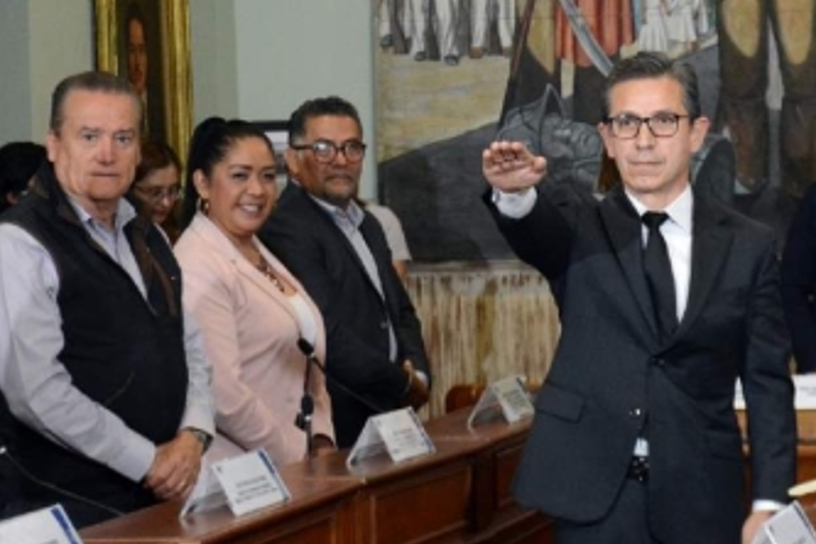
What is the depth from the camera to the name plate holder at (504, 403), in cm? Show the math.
Opposite edges: (469, 413), (534, 413)
True size across the view ≈ 16.8 cm
Apparent size = 534 − 469 = 65 px
Focal length ≈ 2230 px
Depth = focal length × true size / apparent size = 2230 × 16.8 / 65 = 576.4 cm
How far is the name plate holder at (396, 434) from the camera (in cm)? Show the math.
Opposite edges: (346, 461), (430, 437)
True size across the view ≈ 19.8 cm
Apparent size = √((430 − 346)² + (461 − 437)²) = 87 px
Depth = focal length × true size / apparent size = 2230 × 19.8 / 87 = 507.5 cm
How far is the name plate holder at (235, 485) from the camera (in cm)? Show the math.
Opposite edges: (180, 517), (288, 490)
True size across the view ≈ 21.5 cm
Apparent size = √((288 − 180)² + (517 − 490)²) = 111 px
Depth = focal length × true size / apparent size = 2230 × 21.5 / 111 = 431.9 cm
